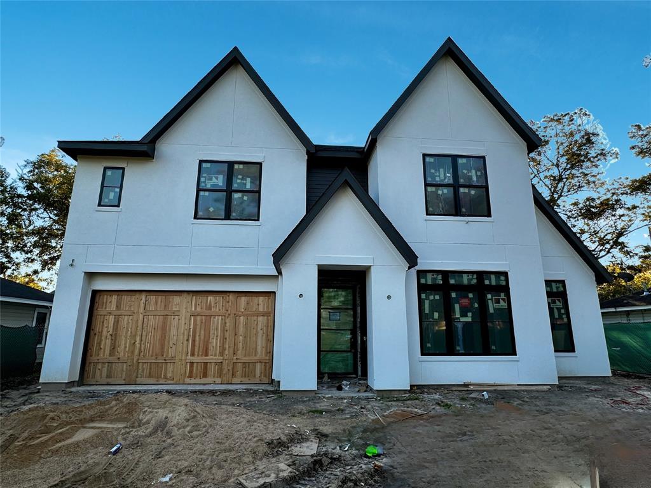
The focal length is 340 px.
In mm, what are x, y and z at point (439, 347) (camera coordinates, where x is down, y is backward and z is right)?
(2504, -8289, 2766)

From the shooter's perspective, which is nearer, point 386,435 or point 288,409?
point 386,435

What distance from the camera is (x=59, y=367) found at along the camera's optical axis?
797 centimetres

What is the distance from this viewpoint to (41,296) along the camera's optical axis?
1462cm

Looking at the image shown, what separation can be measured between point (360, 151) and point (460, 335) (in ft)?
19.0

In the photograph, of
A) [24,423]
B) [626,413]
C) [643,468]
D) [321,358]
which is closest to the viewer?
[643,468]

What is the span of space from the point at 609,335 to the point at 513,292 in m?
5.18

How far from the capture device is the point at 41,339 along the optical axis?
14.7 m

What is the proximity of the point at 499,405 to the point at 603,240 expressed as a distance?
1886 centimetres

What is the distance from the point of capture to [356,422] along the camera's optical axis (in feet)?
17.9

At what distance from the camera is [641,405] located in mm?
6617

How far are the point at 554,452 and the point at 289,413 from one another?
3859mm

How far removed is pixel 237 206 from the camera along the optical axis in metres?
9.18

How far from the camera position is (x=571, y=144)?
19938mm

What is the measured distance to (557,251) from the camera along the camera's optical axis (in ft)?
32.4

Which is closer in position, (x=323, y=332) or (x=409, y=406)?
(x=409, y=406)

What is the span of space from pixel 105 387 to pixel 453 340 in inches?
330

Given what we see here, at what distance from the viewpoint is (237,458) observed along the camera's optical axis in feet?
12.6

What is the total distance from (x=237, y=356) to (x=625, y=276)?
1297cm

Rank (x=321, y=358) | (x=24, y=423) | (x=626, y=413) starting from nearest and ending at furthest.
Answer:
(x=24, y=423), (x=626, y=413), (x=321, y=358)

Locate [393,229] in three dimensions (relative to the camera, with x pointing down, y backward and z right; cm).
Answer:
(-34, -788, 158)

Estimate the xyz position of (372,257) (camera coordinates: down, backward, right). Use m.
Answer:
(0.30, -7.93, 1.08)
